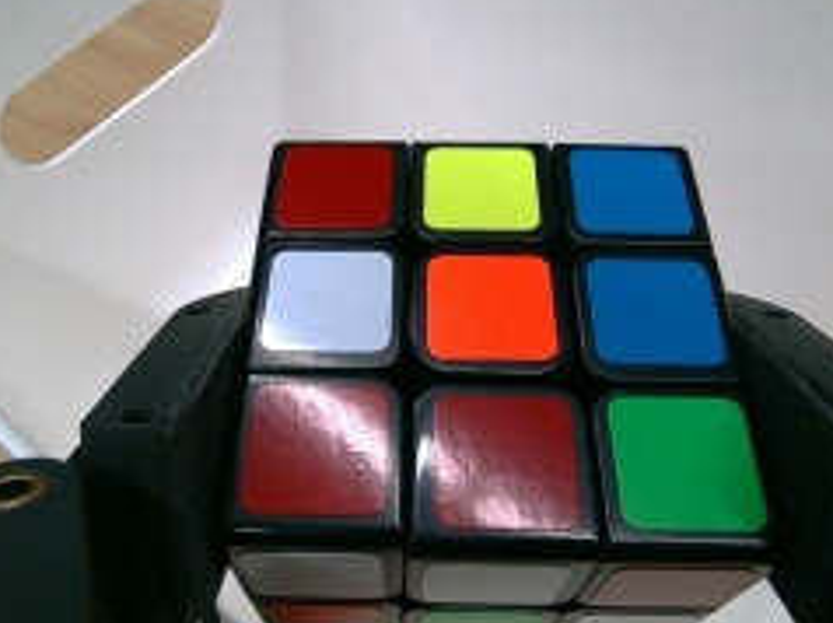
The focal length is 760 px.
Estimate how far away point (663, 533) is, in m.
0.075
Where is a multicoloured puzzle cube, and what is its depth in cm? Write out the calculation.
Position in the image: (495, 509)
Opposite edges: (246, 402), (747, 402)
Span in pixels = 747 - 246 = 501 px
True span ≈ 5.5 cm
Distance = focal length · true span / span in pixels = 760 · 5.5 / 501 = 8.3 cm
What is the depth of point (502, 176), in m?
0.102
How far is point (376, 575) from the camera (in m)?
0.081
